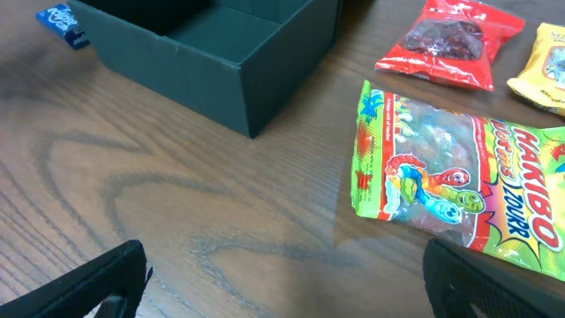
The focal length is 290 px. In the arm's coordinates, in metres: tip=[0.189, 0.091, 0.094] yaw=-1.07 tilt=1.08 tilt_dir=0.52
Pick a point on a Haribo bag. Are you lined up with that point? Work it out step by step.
Haribo bag: pixel (459, 180)
Where the gripper would land, going straight down: (284, 315)
Gap right in the image ≈ 0.129 m
Gap up in the image ≈ 0.086 m
Image right, in the arm's axes = (cos(yaw), sin(yaw)) = (cos(-1.07), sin(-1.07)) = (0.480, -0.877)
Image up, in the arm's axes = (-sin(yaw), cos(yaw)) = (0.877, 0.480)
Move = gap right × image right + gap up × image up = 0.129 × (0.480, -0.877) + 0.086 × (0.877, 0.480) = (0.137, -0.072) m
Target = tip + move = (0.189, 0.091) + (0.137, -0.072) = (0.326, 0.019) m
Distance to move = √(0.137² + (-0.072)²) = 0.155 m
Lined up (within 0.02 m)? 0.155 ≥ 0.02, so no
